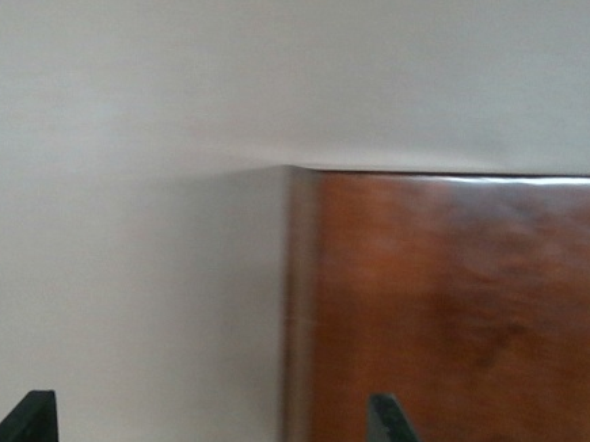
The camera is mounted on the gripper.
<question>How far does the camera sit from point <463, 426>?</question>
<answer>16.6in</answer>
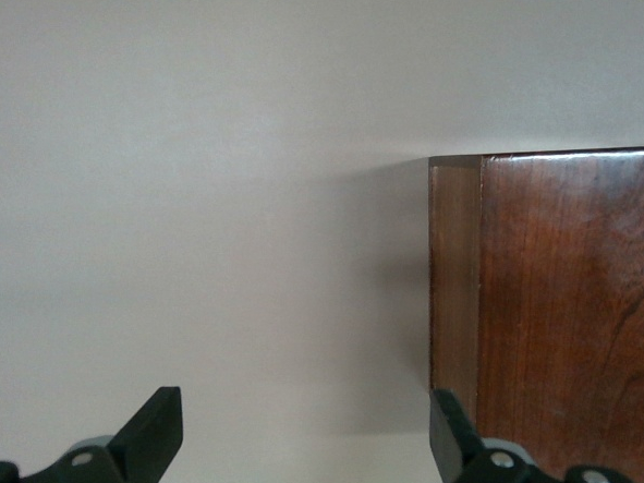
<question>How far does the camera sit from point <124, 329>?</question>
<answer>24.5in</answer>
